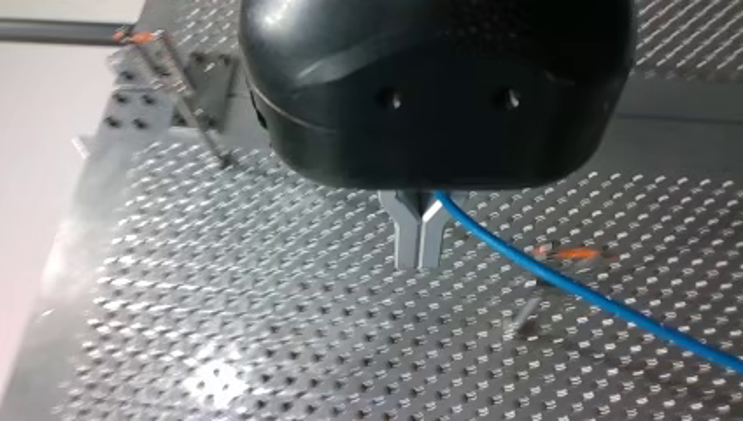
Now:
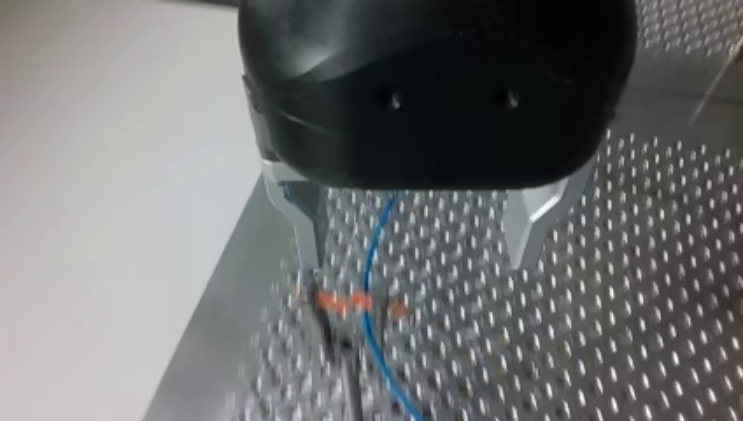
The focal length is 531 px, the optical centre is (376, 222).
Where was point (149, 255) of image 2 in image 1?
out of view
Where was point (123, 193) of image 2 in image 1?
out of view
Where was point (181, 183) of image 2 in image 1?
out of view
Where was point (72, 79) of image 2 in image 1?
out of view
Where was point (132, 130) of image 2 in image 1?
out of view
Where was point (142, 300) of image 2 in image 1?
out of view
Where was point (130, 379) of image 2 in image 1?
out of view
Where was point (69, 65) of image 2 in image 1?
out of view
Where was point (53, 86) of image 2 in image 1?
out of view
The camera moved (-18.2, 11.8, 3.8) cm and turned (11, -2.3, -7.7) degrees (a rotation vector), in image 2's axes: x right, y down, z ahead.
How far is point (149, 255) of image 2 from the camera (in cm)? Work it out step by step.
In image 1: out of view, so can't triangulate
Estimated depth: about 41.7 cm
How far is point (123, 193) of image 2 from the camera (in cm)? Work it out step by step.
In image 1: out of view, so can't triangulate
Estimated depth: about 45.7 cm
